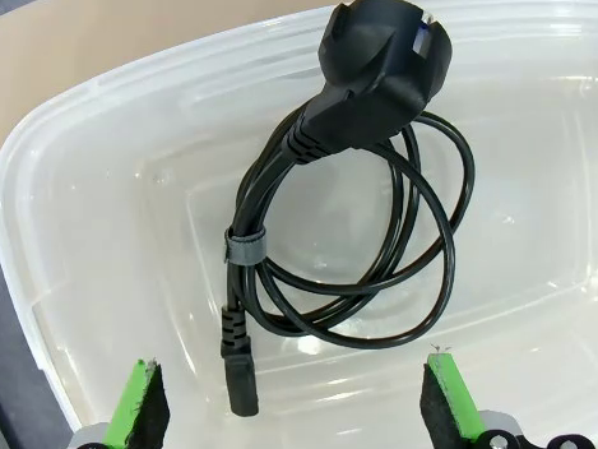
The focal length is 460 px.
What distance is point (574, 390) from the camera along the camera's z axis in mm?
213

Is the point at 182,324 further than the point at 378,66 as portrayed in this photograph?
Yes

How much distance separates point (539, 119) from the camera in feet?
0.801

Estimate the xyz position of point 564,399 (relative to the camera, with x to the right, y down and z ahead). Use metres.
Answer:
(0.146, 0.094, 0.211)

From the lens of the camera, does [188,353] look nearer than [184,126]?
No

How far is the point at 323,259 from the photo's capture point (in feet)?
0.836

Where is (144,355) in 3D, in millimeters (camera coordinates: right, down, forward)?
(-78, 66, 219)

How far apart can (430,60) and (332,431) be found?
20.6 cm

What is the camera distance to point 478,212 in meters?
0.256

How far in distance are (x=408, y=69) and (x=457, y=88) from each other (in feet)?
0.481

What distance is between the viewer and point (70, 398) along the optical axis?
15.1cm

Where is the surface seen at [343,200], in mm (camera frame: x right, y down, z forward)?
(24, -13, 248)

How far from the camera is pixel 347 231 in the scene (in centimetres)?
25.2

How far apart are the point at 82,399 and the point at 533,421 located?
216mm

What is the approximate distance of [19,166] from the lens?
0.135 metres

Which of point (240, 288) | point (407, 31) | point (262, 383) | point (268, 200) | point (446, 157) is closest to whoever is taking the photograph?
point (407, 31)

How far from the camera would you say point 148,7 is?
228mm

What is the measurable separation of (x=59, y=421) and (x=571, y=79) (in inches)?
60.32

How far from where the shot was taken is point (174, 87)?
151mm

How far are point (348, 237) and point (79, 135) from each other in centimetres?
15.2

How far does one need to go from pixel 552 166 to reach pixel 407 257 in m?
0.108

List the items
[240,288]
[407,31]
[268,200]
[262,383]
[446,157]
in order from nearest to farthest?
[407,31], [268,200], [240,288], [446,157], [262,383]

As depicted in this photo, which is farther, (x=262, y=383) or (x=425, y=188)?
(x=262, y=383)
